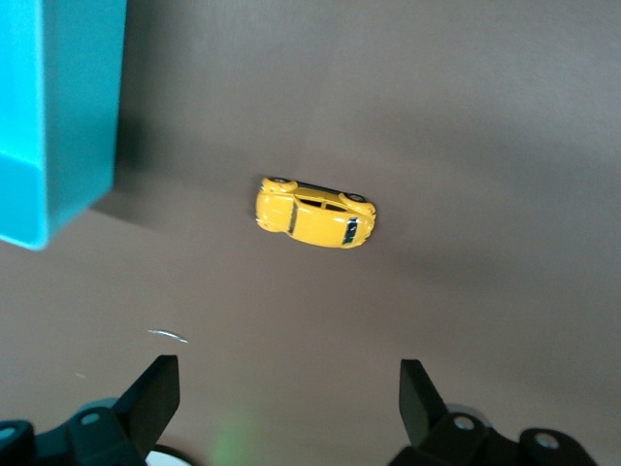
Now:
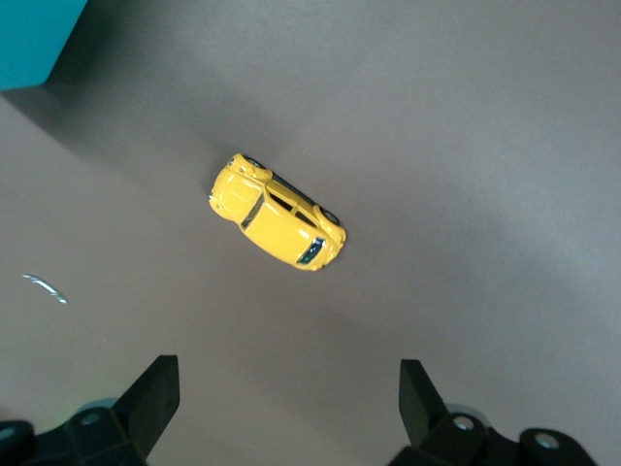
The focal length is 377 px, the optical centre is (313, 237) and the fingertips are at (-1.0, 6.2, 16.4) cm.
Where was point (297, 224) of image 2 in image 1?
[330, 214]
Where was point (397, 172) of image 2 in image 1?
[393, 139]
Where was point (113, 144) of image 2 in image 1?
[172, 209]
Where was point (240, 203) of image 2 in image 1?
[281, 216]
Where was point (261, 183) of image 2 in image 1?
[290, 194]
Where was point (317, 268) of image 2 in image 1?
[362, 242]
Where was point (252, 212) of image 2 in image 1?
[292, 219]
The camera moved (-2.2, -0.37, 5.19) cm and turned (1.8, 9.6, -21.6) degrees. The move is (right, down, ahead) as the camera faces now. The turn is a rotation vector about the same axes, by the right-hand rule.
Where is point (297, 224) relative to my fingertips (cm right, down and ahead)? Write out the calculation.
In image 1: (330, 214)
Lens distortion: small
Corrected for the turn = (330, 214) rotated by (-1.8, -9.6, 21.6) degrees = (273, 222)
Parallax in x = 273 - 297 = -24 px
Pixels from centre = 273 - 313 = -40 px
Depth = (focal length × move right - pixels from centre × move ahead) / parallax = (377 × (-2.2) - (-40) × 5.19) / (-24) = (-829.4 - (-207.6)) / (-24) = -621.8 / (-24) = 25.9 cm
Right of the camera = (x - centre x) × depth / focal length = (297 - 313) × 25.9 / 377 = -1.1 cm
Down from the camera = (y - centre y) × depth / focal length = (224 - 237) × 25.9 / 377 = -0.9 cm
Offset = (right, down, depth) - fingertips = (-1.1, -0.9, 25.9) - (-1.0, 6.2, 16.4) = (-0.1, -7.1, 9.5) cm
Between the fingers? no
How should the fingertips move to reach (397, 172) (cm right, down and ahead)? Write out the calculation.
In image 1: (393, 139)
Lens distortion: small
Corrected for the turn = (393, 139) rotated by (-1.8, -9.6, 21.6) degrees = (357, 177)
Parallax in x = 357 - 397 = -40 px
Pixels from centre = 357 - 313 = 44 px
Depth = (focal length × move right - pixels from centre × move ahead) / parallax = (377 × (-2.2) - 44 × 5.19) / (-40) = (-829.4 - 228.36) / (-40) = -1057.76 / (-40) = 26.4 cm
Right of the camera = (x - centre x) × depth / focal length = (397 - 313) × 26.4 / 377 = 5.9 cm
Down from the camera = (y - centre y) × depth / focal length = (172 - 237) × 26.4 / 377 = -4.6 cm
Offset = (right, down, depth) - fingertips = (5.9, -4.6, 26.4) - (-1.0, 6.2, 16.4) = (6.9, -10.8, 10.0) cm
Between the fingers? no
